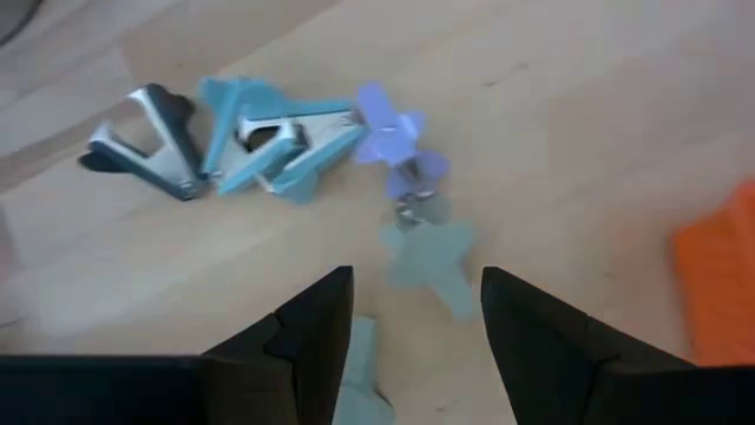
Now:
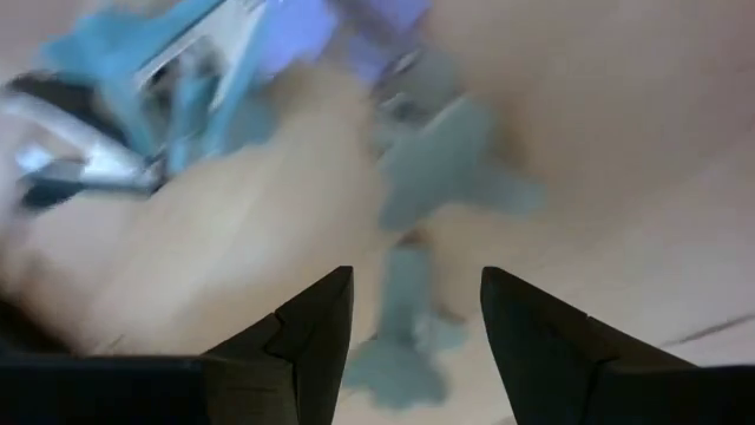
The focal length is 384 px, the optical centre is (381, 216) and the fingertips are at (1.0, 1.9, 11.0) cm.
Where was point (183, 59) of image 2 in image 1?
[284, 129]
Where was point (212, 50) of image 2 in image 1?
[306, 134]
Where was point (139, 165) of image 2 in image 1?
[188, 177]
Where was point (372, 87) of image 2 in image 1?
[393, 201]
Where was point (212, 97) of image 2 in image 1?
[293, 159]
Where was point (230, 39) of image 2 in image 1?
[322, 134]
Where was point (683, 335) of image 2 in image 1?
out of view
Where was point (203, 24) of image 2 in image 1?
[310, 118]
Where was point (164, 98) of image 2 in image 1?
[251, 144]
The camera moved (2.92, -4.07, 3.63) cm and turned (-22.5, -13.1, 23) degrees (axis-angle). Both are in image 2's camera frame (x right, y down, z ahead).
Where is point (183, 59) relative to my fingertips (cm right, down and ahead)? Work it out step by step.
Same point in image 1: (284, 129)
Lens distortion: small
With the camera's turn undone = (284, 129) rotated by (22.5, 13.1, -23) degrees = (303, -6)
Shift in x = 303 - 183 = 120 px
Pixels from centre = 303 - 381 = -78 px
Depth = (focal length * move right - pixels from centre * move ahead) / shift = (384 * 2.92 - (-78) * 3.63) / 120 = (1121.28 - (-283.14)) / 120 = 1404.42 / 120 = 11.7 cm
Right of the camera = (x - centre x) * depth / focal length = (183 - 381) * 11.7 / 384 = -6.0 cm
Down from the camera = (y - centre y) * depth / focal length = (59 - 216) * 11.7 / 384 = -4.8 cm
From the fingertips = (right, down, depth) - fingertips = (-6.0, -4.8, 11.7) - (1.0, 1.9, 11.0) = (-7.0, -6.7, 0.7) cm
Between the fingers? no
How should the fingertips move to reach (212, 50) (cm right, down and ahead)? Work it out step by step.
Same point in image 1: (306, 134)
Lens distortion: small
With the camera's turn undone = (306, 134) rotated by (22.5, 13.1, -23) degrees = (326, -13)
Shift in x = 326 - 212 = 114 px
Pixels from centre = 326 - 381 = -55 px
Depth = (focal length * move right - pixels from centre * move ahead) / shift = (384 * 2.92 - (-55) * 3.63) / 114 = (1121.28 - (-199.65)) / 114 = 1320.93 / 114 = 11.6 cm
Right of the camera = (x - centre x) * depth / focal length = (212 - 381) * 11.6 / 384 = -5.1 cm
Down from the camera = (y - centre y) * depth / focal length = (50 - 216) * 11.6 / 384 = -5.0 cm
From the fingertips = (right, down, depth) - fingertips = (-5.1, -5.0, 11.6) - (1.0, 1.9, 11.0) = (-6.1, -6.9, 0.6) cm
Between the fingers? no
